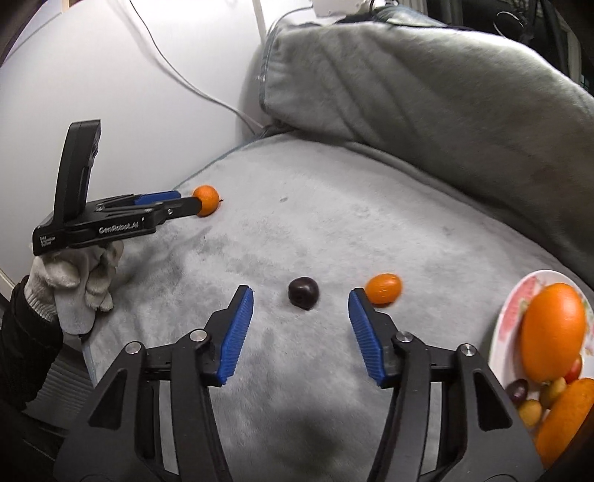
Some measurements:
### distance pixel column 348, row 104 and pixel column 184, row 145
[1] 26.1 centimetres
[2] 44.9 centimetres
[1]

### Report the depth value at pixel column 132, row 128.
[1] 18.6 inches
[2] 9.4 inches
[2]

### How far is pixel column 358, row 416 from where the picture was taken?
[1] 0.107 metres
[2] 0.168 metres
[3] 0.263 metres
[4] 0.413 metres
[1]

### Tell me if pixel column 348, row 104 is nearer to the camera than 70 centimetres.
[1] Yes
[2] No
[1]

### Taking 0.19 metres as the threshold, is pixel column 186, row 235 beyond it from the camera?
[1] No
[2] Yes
[2]

